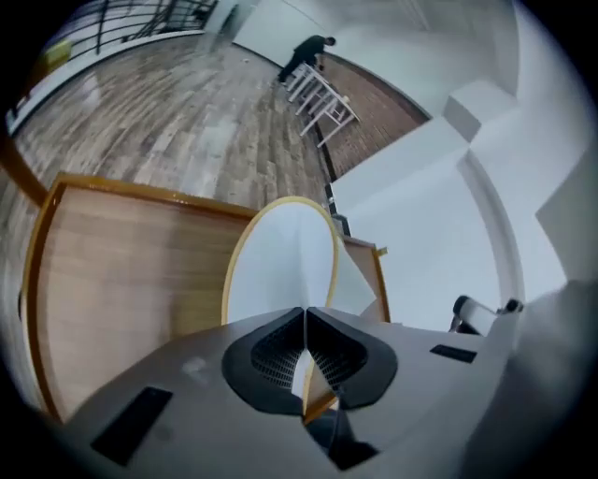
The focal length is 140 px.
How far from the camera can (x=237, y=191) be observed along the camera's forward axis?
0.905m

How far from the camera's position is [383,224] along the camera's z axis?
4.271 ft

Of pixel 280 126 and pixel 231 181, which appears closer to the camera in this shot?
pixel 231 181

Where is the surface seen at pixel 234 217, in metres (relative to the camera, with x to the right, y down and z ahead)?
(-0.083, -0.027, 0.163)

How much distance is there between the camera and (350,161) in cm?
165.6

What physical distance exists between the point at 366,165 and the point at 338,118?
957 millimetres

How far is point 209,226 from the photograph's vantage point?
142mm

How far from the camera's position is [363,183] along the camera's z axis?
131.0 centimetres

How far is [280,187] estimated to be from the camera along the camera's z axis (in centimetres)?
118.8

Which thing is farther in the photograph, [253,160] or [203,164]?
[253,160]

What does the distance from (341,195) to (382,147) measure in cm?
77.5

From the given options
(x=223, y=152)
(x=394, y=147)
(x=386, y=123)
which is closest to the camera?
(x=223, y=152)

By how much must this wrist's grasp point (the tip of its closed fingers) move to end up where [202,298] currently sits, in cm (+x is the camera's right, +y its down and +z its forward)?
(-10.8, 0.6, 0.8)

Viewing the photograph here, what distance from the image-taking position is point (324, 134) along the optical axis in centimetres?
206.8

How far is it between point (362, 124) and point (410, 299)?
85.28 inches

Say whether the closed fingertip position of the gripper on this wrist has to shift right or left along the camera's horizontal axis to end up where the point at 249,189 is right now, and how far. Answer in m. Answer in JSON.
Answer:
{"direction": "left", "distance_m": 0.399}

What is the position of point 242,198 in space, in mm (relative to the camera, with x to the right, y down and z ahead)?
(-412, -278, 913)

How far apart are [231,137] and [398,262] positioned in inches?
73.82

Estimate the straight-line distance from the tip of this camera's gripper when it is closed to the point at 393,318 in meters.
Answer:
1.504

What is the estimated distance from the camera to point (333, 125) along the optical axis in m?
1.949

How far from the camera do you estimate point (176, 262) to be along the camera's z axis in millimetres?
110

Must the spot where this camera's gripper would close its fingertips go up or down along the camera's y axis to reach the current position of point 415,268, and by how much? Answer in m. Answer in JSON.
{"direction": "down", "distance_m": 0.202}

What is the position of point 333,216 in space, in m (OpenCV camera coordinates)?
(0.345, -0.253, 1.552)

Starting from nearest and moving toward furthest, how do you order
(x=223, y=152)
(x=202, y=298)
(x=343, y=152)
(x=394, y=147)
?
(x=202, y=298) < (x=223, y=152) < (x=394, y=147) < (x=343, y=152)

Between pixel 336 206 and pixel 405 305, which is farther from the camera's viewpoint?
pixel 336 206

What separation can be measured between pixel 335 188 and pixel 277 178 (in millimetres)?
721

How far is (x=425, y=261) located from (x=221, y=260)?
1.431 metres
